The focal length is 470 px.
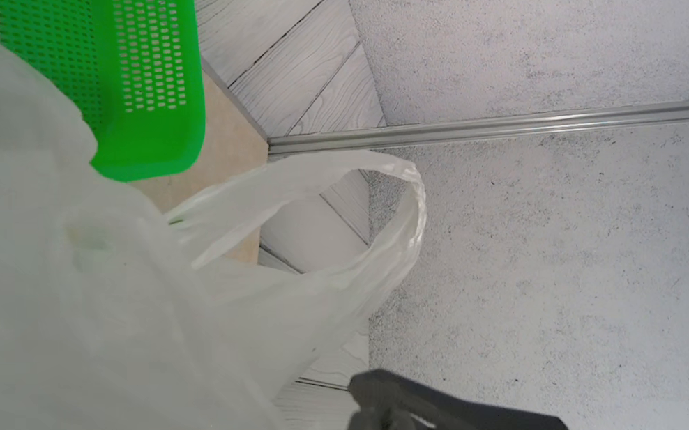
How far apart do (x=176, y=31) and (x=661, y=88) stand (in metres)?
0.81

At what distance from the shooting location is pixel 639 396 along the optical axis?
2.536 ft

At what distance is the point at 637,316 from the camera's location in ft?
2.62

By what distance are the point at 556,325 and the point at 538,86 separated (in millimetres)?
397

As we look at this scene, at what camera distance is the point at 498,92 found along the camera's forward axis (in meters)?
0.83

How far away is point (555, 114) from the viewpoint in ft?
2.88

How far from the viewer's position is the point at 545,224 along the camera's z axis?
2.862 feet

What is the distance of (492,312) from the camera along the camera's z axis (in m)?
0.87

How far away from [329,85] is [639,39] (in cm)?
51.3

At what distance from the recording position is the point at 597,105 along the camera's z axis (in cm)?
85.8

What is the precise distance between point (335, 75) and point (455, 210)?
0.34 meters

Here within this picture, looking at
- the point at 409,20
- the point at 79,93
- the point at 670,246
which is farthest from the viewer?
the point at 670,246

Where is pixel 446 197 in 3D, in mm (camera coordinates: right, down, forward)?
(210, -36, 938)

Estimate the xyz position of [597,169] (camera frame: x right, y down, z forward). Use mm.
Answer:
(482, -83, 862)

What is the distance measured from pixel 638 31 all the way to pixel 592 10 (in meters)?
0.10

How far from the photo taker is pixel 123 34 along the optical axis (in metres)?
0.51

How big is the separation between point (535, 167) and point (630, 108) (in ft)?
0.66

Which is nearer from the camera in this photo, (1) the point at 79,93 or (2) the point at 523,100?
(1) the point at 79,93

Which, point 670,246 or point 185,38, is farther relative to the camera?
point 670,246

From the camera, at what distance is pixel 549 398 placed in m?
0.81

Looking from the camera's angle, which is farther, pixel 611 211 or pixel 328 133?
pixel 328 133

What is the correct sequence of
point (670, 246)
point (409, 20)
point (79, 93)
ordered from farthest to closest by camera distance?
point (670, 246) → point (409, 20) → point (79, 93)

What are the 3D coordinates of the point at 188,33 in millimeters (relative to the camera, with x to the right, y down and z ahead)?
(-169, -188, 504)
